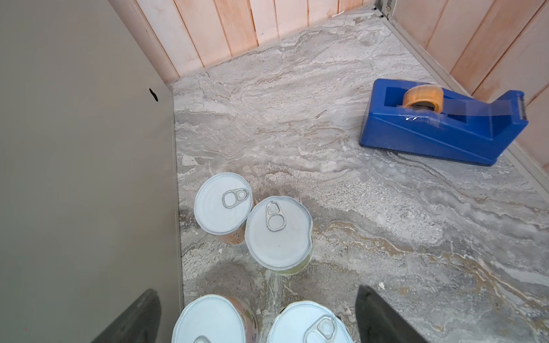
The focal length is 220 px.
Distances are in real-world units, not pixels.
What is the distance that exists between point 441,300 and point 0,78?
420 mm

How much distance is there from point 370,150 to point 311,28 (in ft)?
0.986

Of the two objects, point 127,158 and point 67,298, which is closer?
point 67,298

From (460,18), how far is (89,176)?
56.2 centimetres

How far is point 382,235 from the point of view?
0.925 feet

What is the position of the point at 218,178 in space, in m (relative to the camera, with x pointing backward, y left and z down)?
(-0.280, 0.074, 0.009)

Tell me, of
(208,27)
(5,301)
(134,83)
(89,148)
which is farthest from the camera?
(208,27)

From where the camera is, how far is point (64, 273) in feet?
0.460

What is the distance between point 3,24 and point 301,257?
30.5 cm

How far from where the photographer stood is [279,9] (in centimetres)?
47.8

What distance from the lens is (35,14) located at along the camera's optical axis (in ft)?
0.585

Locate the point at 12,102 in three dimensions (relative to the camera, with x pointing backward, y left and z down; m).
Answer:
(-0.138, 0.184, -0.046)

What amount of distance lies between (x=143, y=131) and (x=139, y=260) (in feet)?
0.561

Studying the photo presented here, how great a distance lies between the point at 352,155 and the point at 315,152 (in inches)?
2.08

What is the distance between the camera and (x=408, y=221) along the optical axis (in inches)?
11.23

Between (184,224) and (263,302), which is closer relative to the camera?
(263,302)

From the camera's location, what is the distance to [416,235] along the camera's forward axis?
27.8 centimetres

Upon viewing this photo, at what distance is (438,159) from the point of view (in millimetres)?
314

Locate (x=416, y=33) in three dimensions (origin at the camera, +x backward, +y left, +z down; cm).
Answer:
(-48.3, -28.4, -26.2)

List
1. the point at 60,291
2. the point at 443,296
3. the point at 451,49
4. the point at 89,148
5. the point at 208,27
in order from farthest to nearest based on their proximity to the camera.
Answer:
1. the point at 208,27
2. the point at 451,49
3. the point at 443,296
4. the point at 89,148
5. the point at 60,291

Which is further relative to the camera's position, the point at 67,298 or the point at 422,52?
the point at 422,52

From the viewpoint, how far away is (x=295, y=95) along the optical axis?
0.407m

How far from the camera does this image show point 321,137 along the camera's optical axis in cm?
35.9
